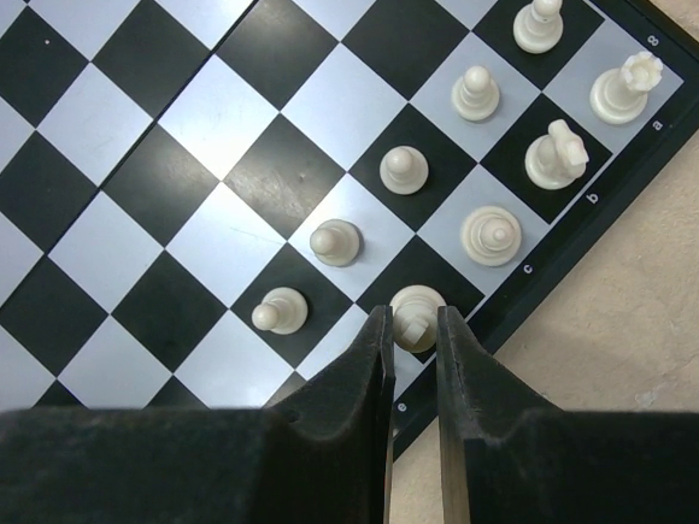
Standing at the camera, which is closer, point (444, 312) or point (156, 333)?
point (444, 312)

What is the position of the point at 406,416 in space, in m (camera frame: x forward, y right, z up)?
(0.178, 0.020, -0.053)

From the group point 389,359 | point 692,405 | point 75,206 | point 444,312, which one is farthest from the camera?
point 75,206

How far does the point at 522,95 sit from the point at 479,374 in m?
0.112

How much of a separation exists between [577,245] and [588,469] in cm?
15.0

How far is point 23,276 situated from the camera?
20.6 centimetres

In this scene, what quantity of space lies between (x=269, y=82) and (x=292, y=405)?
135 millimetres

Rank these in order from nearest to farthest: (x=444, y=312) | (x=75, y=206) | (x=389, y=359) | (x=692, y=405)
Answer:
1. (x=389, y=359)
2. (x=444, y=312)
3. (x=692, y=405)
4. (x=75, y=206)

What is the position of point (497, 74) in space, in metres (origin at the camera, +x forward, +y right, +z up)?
(0.169, 0.049, 0.063)

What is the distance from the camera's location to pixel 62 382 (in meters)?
0.204

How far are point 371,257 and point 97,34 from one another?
12.7 cm

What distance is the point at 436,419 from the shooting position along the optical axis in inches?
7.49

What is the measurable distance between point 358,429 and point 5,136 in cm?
20.0

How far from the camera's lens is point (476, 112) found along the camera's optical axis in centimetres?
16.6

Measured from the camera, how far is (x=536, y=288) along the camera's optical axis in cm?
16.8

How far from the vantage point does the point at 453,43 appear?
0.172 metres

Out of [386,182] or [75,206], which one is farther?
[75,206]

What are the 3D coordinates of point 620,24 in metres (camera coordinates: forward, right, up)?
(0.161, 0.089, 0.078)

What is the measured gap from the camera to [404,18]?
6.92 inches

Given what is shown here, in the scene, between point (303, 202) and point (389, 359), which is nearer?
point (389, 359)

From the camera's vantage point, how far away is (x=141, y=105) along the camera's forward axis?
196 mm

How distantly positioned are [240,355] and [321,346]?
0.095ft

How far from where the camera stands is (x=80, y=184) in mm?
201
